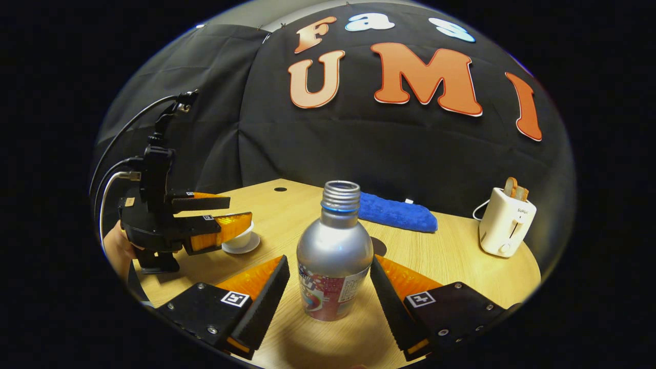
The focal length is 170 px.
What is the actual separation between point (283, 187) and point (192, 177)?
56.7cm

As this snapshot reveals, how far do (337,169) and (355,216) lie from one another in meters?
0.528

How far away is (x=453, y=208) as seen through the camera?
0.439 metres

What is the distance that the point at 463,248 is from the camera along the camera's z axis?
10.66 inches

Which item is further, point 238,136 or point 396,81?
point 238,136

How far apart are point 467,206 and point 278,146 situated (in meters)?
0.836

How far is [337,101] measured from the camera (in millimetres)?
519

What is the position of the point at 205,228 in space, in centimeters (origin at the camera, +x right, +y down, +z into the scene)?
(-15.0, 5.4, 15.1)

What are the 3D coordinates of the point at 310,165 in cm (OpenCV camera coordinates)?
(-8.3, -11.0, 68.4)

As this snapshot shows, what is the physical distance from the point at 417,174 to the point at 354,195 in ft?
1.522

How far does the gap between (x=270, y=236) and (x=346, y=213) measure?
0.291 m

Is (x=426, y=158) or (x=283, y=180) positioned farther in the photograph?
(x=283, y=180)

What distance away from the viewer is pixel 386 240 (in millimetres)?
343

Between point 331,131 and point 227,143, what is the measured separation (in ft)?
1.817

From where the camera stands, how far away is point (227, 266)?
8.50 inches

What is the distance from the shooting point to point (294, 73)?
0.561m

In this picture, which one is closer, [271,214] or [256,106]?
[271,214]

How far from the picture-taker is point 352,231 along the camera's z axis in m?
0.104

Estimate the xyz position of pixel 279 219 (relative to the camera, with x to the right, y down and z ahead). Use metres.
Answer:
(-0.132, 0.092, 0.410)

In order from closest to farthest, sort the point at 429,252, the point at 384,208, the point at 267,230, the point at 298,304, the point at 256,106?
the point at 298,304
the point at 429,252
the point at 267,230
the point at 384,208
the point at 256,106

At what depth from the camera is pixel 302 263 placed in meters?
0.105

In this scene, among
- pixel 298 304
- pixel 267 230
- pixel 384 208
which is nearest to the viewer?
pixel 298 304

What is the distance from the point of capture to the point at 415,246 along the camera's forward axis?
12.25 inches
